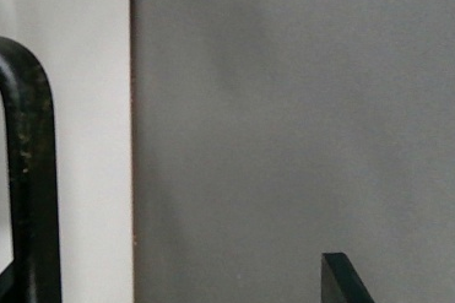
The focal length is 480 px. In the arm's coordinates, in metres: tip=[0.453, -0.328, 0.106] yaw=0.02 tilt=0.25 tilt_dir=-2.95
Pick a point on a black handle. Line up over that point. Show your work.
Black handle: at (30, 176)
Spot straight below the gripper: (246, 188)
Gap right in the picture ≈ -0.019 m
Gap up in the picture ≈ 0.052 m
Picture right, in the arm's axes = (cos(yaw), sin(yaw)) = (cos(0.02), sin(0.02)) = (1.000, 0.020)
Picture up, in the arm's axes = (-sin(yaw), cos(yaw)) = (-0.020, 1.000)
Move = gap right * picture right + gap up * picture up = -0.019 * (1.000, 0.020) + 0.052 * (-0.020, 1.000) = (-0.020, 0.052) m
Goal = tip + move = (0.453, -0.328) + (-0.020, 0.052) = (0.433, -0.276) m
Length of the move = sqrt((-0.020)^2 + 0.052^2) = 0.056 m
Already lined up (within 0.02 m)? 0.056 >= 0.02, so no
